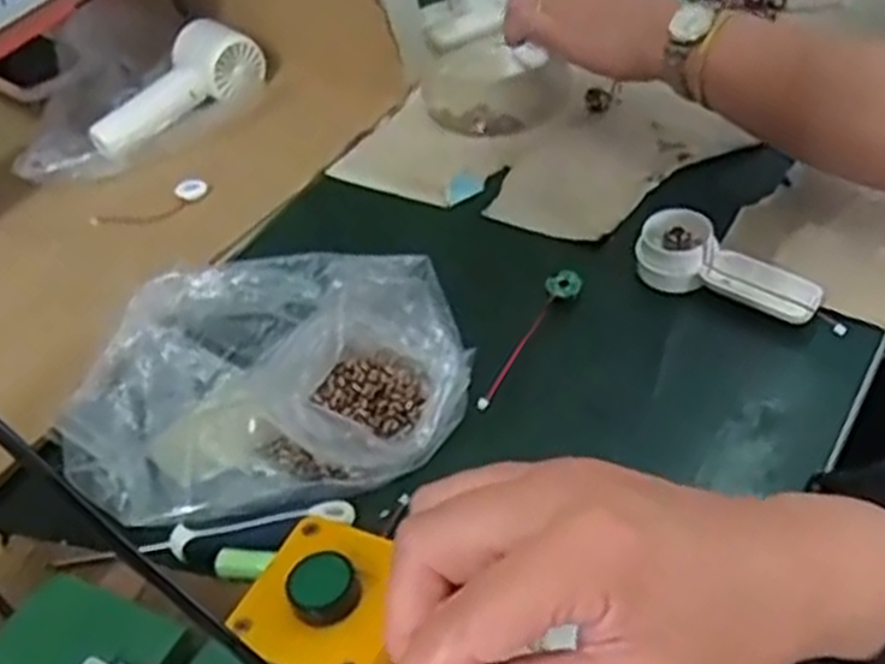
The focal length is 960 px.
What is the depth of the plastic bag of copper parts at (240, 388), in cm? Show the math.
Edge pixels: (56, 423), (472, 353)
Real size ≈ 22.6 cm
Size in the image = sqrt((472 - 56)^2 + (423 - 353)^2) = 422 px
Distance = focal length * real size / size in the image = 960 * 22.6 / 422 = 51.4 cm
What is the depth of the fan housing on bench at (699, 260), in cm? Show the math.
Edge pixels: (634, 244), (824, 292)
Real size ≈ 11.5 cm
Size in the image = sqrt((824 - 634)^2 + (292 - 244)^2) = 196 px
Distance = focal length * real size / size in the image = 960 * 11.5 / 196 = 56.3 cm
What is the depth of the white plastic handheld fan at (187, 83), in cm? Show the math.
Edge pixels: (88, 131), (261, 49)
Real size ≈ 15.4 cm
Size in the image = sqrt((261 - 88)^2 + (131 - 49)^2) = 191 px
Distance = focal length * real size / size in the image = 960 * 15.4 / 191 = 77.4 cm
